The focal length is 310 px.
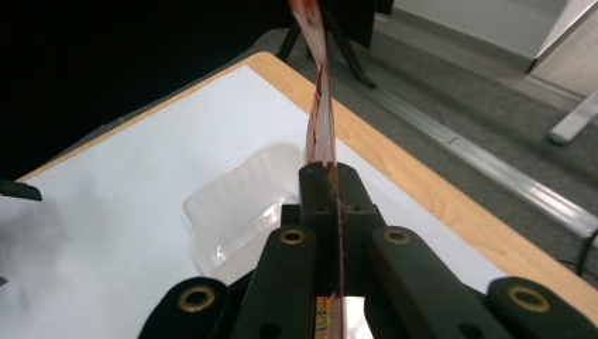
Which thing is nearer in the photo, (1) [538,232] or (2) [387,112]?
(1) [538,232]

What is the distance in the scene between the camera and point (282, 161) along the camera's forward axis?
1.105 ft

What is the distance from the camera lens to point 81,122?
1.105 meters

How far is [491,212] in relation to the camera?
1046mm

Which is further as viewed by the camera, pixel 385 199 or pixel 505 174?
pixel 505 174

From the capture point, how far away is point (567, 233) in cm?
97.7

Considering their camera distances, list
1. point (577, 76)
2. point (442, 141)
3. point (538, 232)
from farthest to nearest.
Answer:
1. point (577, 76)
2. point (442, 141)
3. point (538, 232)

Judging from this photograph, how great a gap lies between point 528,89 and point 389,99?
0.597m

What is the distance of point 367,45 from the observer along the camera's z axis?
1.394 metres

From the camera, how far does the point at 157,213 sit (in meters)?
0.391

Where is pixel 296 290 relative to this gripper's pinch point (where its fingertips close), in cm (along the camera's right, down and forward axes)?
(-0.9, 1.5, -5.7)

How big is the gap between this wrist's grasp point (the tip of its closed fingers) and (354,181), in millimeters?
19

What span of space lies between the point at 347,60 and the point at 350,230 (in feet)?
4.834

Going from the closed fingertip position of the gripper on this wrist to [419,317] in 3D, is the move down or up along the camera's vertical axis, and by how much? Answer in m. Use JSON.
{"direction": "down", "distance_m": 0.017}

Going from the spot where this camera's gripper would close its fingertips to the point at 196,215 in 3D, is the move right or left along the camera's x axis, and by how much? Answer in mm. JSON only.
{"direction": "left", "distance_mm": 110}

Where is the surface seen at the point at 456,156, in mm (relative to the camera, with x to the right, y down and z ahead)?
(613, -51, 1188)

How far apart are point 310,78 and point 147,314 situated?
135.1cm

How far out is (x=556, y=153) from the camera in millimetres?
1141

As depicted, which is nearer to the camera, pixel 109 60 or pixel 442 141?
pixel 109 60

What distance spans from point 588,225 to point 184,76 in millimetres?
1565

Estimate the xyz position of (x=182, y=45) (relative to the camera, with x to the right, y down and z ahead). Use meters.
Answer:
(-0.458, -0.487, 1.207)

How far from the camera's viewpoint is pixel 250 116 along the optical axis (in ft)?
1.563

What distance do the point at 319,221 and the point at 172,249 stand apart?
1.088 ft

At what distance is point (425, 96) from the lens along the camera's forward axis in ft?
4.529

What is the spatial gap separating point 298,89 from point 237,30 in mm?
983

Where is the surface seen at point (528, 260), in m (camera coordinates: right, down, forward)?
(0.247, 0.098, 0.327)

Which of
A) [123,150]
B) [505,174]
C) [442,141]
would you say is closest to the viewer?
[123,150]
